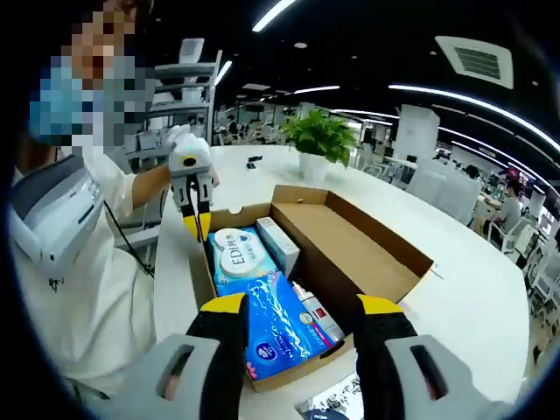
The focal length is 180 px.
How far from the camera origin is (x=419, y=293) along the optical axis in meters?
0.30

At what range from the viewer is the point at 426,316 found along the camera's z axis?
0.23m

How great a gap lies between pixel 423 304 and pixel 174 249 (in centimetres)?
52.7

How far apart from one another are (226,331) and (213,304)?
0.03m

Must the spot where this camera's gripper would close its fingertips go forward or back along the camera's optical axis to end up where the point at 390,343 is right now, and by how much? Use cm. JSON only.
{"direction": "back", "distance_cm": 7.5}

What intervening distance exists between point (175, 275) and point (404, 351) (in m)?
0.36

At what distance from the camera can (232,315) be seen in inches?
3.06

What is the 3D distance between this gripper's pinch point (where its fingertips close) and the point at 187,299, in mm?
235

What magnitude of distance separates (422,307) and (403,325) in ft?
0.98

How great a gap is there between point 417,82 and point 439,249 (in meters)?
2.69

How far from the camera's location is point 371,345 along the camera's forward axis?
0.193ft

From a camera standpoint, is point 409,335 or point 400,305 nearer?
point 409,335

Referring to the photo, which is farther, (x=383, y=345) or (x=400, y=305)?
(x=400, y=305)

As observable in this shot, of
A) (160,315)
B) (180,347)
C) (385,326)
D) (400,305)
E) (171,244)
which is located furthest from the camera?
(171,244)

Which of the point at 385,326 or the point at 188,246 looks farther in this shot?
the point at 188,246

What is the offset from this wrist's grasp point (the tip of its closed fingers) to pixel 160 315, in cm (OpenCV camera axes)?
(-22.2, 10.5, 7.0)

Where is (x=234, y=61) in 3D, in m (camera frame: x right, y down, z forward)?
(-0.873, -2.210, 1.893)

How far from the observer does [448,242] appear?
1.844ft

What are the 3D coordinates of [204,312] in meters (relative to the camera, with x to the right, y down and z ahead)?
(-0.046, 0.051, 0.076)

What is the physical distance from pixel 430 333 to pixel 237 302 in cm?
30.3

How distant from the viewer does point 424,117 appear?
2.70 metres

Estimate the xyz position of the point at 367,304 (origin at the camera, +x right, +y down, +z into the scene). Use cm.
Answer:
(4.3, 5.3, 9.3)

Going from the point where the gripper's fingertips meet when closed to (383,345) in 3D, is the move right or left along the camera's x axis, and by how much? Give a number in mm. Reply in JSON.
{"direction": "right", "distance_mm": 25}

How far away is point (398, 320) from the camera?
2.67 inches

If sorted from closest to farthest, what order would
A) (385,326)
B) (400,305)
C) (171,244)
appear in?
(385,326) → (400,305) → (171,244)

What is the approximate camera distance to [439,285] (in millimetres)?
309

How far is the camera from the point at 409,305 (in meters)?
0.27
